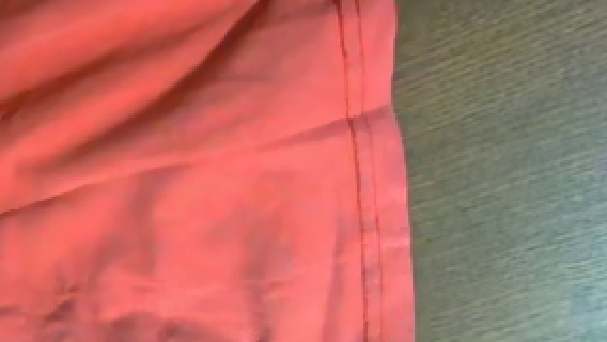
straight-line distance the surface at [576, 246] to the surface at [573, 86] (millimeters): 58
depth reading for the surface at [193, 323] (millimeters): 285
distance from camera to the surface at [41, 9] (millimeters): 274
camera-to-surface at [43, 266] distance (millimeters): 284
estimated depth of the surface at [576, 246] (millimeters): 280
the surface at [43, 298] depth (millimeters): 287
